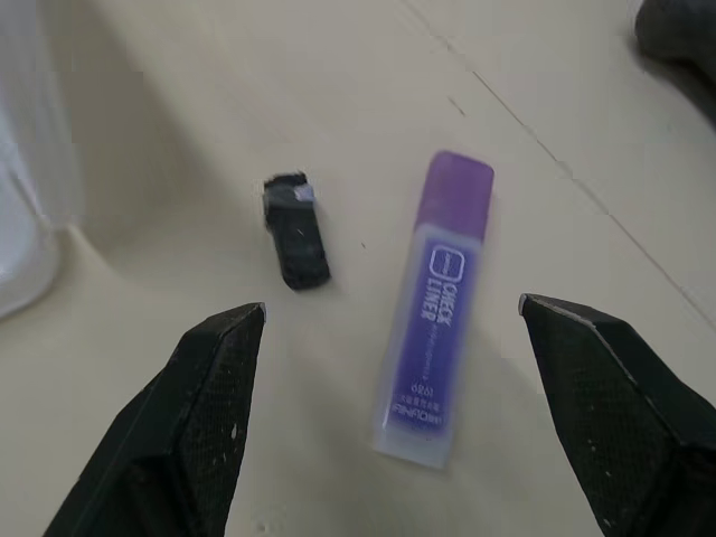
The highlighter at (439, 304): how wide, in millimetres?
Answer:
About 25 mm.
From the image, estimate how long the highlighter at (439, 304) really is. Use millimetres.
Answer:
About 117 mm.
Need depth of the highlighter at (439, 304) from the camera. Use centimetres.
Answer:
About 15.4 cm.
